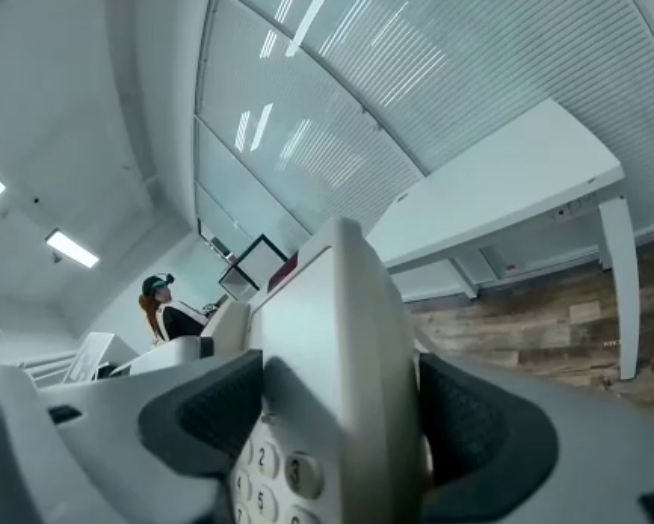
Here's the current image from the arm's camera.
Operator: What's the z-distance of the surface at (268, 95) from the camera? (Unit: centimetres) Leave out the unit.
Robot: 112.0
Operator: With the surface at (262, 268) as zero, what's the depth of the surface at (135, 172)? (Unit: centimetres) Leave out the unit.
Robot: 75.6
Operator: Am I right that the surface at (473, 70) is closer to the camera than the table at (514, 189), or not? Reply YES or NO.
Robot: NO.
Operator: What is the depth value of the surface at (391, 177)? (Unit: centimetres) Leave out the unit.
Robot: 109.3
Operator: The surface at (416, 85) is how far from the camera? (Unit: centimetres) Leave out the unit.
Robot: 71.3
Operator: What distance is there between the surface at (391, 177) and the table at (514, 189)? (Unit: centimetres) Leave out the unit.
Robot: 78.4
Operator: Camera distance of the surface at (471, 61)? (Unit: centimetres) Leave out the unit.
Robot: 53.5
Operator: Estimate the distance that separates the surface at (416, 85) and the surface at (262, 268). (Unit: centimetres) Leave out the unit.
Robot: 184.7
